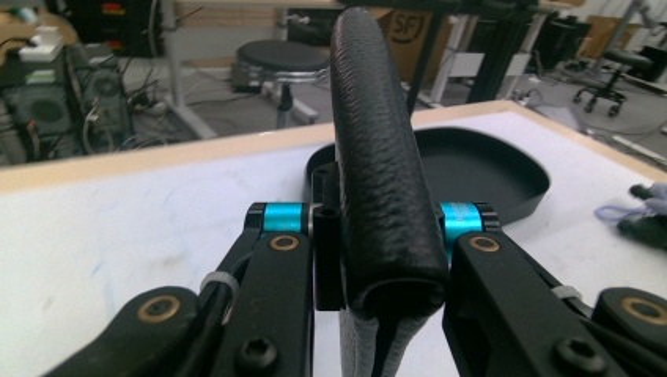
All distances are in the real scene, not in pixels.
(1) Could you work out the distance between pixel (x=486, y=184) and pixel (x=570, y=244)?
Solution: around 10.6 cm
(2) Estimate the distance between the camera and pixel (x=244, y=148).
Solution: around 39.8 cm
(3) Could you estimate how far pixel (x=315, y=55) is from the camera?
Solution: around 115.7 cm
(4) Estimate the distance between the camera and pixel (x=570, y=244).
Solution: around 34.1 cm
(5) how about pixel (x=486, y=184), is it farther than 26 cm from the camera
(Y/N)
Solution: Y
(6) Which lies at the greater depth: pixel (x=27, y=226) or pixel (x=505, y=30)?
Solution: pixel (x=505, y=30)
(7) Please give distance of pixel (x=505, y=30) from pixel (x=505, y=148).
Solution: around 138.3 cm
